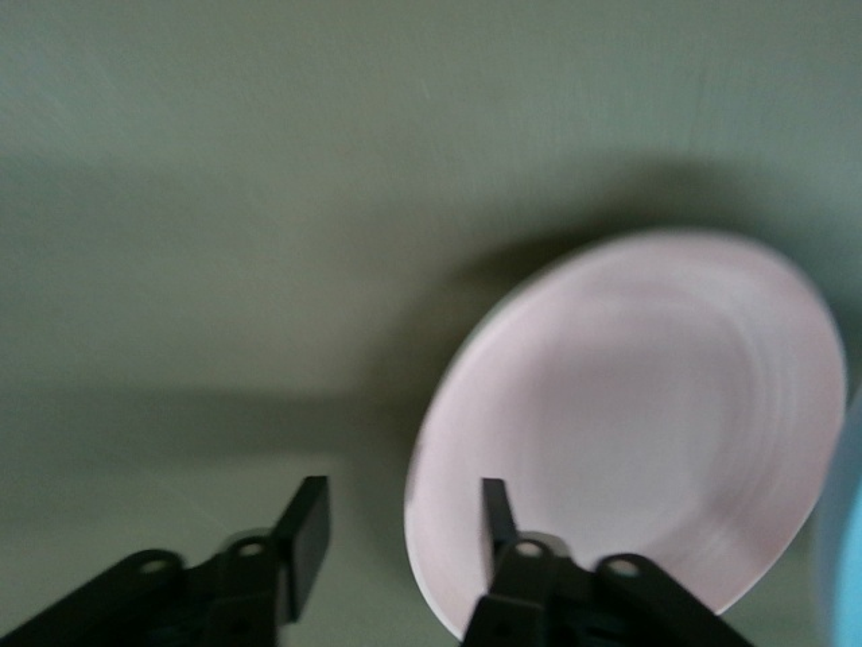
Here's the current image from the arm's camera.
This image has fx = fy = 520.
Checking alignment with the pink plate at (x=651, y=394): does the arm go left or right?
My answer: right.

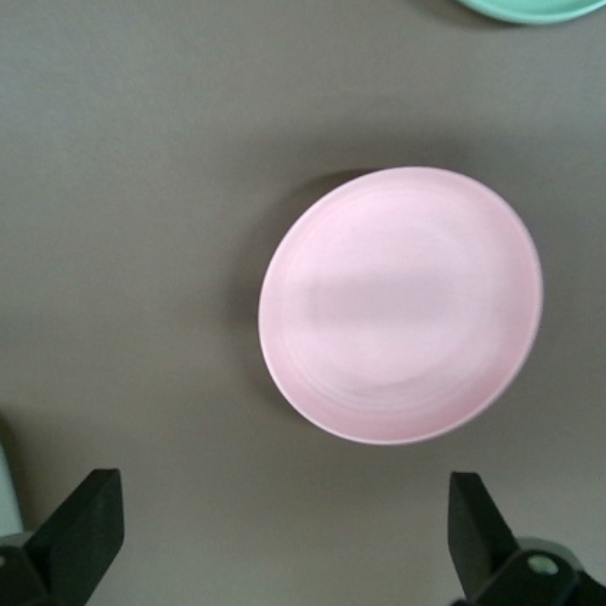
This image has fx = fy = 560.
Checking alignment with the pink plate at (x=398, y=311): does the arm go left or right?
My answer: right.

